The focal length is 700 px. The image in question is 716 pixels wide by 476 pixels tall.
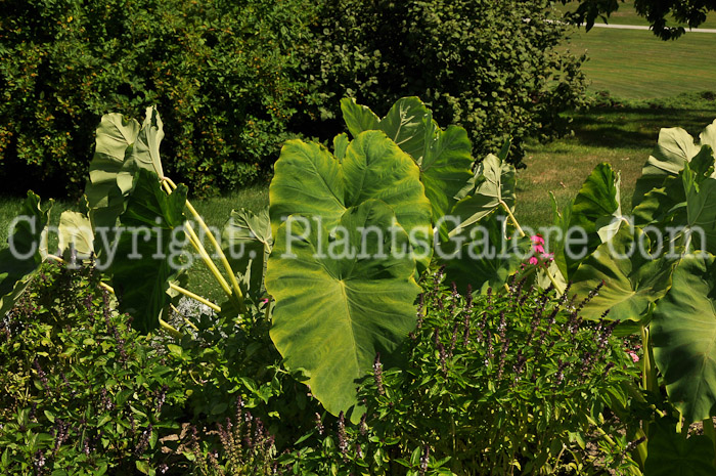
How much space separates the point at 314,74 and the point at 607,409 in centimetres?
505

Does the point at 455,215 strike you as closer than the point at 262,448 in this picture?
No

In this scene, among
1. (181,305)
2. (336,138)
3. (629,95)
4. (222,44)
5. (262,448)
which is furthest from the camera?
(629,95)

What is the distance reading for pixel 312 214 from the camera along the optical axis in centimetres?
250

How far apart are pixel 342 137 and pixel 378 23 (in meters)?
4.98

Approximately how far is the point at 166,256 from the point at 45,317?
1.06 meters

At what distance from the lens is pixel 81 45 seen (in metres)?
6.04

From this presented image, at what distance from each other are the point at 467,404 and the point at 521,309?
1.28ft

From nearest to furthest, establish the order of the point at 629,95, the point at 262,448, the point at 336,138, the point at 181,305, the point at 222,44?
the point at 262,448
the point at 336,138
the point at 181,305
the point at 222,44
the point at 629,95

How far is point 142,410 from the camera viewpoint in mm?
2301

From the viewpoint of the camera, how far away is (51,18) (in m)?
6.16

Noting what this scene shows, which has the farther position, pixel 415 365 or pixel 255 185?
pixel 255 185

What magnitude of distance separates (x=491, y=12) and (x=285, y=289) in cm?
564

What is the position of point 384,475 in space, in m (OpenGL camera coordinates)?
(0.08, -0.73, -2.18)

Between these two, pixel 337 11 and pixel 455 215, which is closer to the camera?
pixel 455 215

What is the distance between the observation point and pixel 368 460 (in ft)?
6.73

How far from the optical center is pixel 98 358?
7.82 ft

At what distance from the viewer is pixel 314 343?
2211 millimetres

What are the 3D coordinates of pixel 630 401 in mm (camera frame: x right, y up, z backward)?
(862, -518, -2227)

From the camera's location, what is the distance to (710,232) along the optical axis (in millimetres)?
2355

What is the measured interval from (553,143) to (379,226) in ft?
29.9

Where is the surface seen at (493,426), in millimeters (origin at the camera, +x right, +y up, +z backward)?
(411, -570, -2133)

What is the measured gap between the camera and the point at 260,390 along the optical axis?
2.17m
